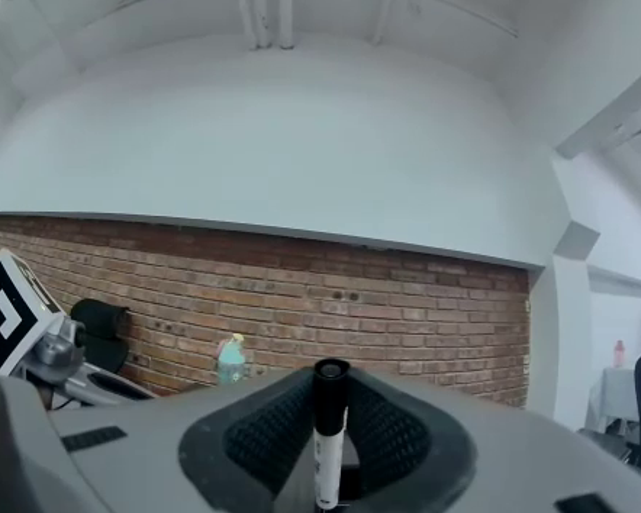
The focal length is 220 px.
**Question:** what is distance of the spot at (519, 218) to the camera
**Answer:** 0.925 meters

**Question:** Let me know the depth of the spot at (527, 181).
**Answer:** 1.008 meters

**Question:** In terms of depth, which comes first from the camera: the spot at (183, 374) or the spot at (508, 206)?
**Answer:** the spot at (183, 374)

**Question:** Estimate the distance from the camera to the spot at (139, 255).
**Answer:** 0.934 meters

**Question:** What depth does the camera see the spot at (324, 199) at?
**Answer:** 0.890 meters

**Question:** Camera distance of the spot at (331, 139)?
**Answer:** 0.978 meters

